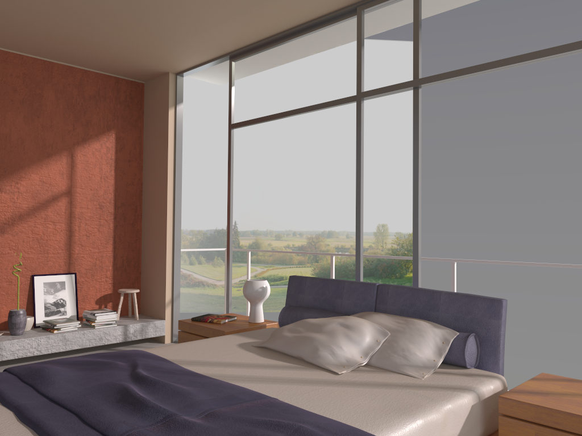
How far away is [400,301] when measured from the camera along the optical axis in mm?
3220

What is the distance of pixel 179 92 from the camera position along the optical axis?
596 centimetres

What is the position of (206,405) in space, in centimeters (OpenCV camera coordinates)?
(-34, 75, 201)

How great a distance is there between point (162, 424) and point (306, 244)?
2127 cm

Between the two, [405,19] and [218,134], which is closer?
[405,19]

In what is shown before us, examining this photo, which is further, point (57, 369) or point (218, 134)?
point (218, 134)

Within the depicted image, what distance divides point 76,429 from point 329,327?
152 cm

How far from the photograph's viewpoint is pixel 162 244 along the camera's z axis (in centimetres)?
590

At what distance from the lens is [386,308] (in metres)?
3.28

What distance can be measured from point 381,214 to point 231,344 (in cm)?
2071

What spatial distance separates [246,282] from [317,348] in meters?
1.37

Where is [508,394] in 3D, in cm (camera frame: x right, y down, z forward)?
(100, 81, 231)

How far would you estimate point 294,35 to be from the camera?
15.2ft

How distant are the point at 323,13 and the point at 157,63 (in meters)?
2.20

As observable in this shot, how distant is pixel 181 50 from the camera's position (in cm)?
519

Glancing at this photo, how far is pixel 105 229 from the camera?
233 inches

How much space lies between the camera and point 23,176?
5.29 m

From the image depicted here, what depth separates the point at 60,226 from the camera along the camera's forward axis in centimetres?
556

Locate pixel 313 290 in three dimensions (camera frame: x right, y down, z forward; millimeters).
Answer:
(167, 540, 3753)

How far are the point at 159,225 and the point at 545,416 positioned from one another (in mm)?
4697

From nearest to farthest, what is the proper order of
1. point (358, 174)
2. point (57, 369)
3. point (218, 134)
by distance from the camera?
point (57, 369)
point (358, 174)
point (218, 134)

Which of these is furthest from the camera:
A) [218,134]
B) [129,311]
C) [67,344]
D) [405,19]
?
[218,134]

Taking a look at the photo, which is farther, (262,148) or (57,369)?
(262,148)
